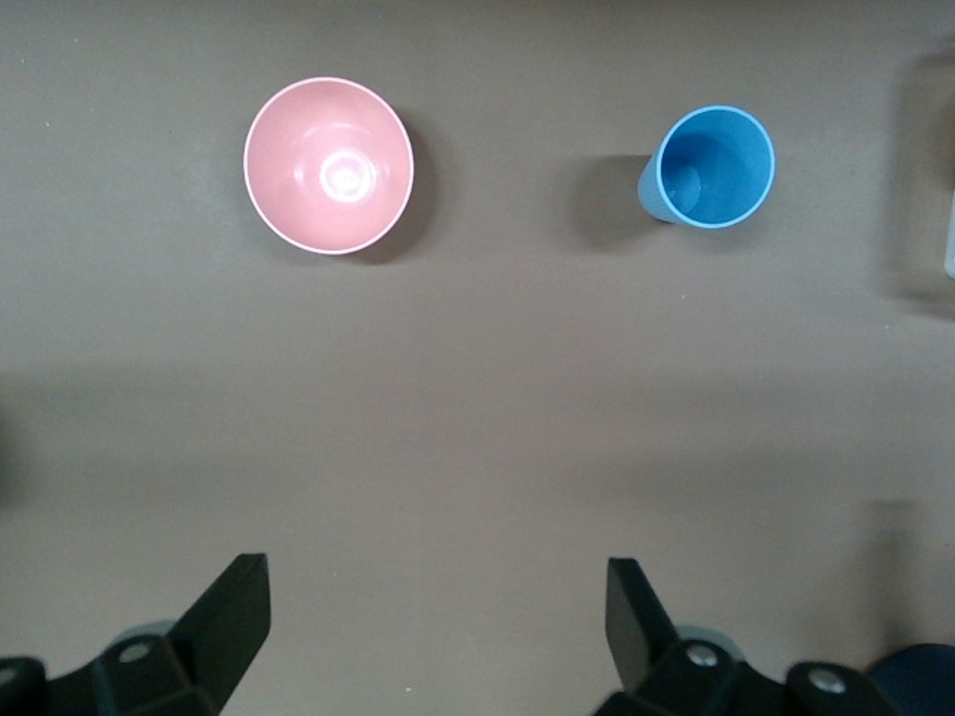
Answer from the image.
(1) Width of the pink bowl greater than 20 cm?
Solution: No.
(2) Estimate depth: the blue cup at column 708, row 178.
Solution: 48.5 cm.
(3) Tell me the distance between the pink bowl at column 330, row 163 and the blue cup at column 708, row 178.
Solution: 32.4 cm.
